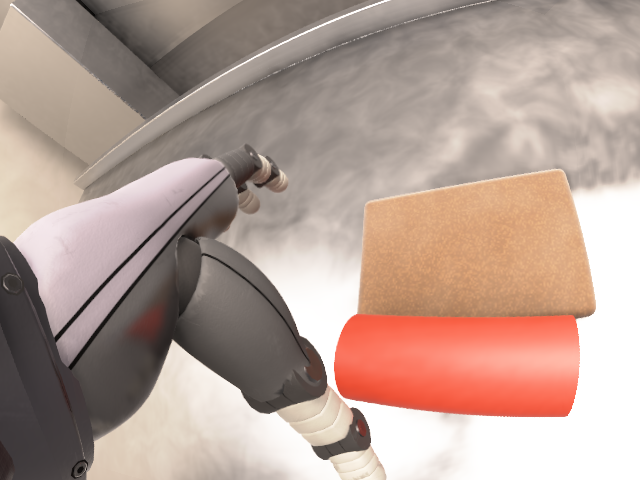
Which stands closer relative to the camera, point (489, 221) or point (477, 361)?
point (477, 361)

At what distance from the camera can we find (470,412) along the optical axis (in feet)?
0.511

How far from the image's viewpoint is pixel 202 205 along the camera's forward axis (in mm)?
90

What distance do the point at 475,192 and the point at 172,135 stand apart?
0.648 m

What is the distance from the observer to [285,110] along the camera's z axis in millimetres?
462

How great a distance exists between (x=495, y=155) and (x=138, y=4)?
1439 mm

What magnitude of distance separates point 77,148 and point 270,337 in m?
1.906

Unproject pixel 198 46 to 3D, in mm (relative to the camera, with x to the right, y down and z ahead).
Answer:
(-546, -869, 1254)

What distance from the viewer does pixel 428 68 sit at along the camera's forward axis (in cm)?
35.5

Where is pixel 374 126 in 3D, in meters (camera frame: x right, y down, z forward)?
(0.061, -0.126, 0.353)

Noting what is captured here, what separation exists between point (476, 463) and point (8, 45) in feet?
5.872

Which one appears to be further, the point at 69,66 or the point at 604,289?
the point at 69,66

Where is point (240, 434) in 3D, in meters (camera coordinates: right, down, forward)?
(-0.073, 0.178, 0.264)

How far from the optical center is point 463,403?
0.503ft

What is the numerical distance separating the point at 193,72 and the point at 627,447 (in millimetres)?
1776

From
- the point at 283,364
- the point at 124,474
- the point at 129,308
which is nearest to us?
the point at 129,308

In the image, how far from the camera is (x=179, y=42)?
1.162m

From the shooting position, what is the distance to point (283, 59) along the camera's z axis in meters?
0.512

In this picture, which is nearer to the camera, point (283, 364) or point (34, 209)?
point (283, 364)

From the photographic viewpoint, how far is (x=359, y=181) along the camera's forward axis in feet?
1.075

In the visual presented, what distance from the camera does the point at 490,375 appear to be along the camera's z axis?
0.145m

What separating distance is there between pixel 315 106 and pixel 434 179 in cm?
22.1

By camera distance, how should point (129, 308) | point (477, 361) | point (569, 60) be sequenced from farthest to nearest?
point (569, 60) → point (477, 361) → point (129, 308)
